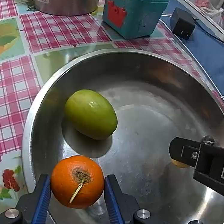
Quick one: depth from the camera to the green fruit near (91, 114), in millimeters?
approximately 156 mm
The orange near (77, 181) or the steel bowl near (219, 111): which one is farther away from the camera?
the steel bowl
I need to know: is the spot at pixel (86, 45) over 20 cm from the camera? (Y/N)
Y
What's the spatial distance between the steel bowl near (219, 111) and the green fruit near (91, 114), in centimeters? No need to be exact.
approximately 17 cm
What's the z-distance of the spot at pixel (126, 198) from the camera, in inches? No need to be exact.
approximately 3 in
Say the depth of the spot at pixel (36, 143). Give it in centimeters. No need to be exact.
approximately 14 cm
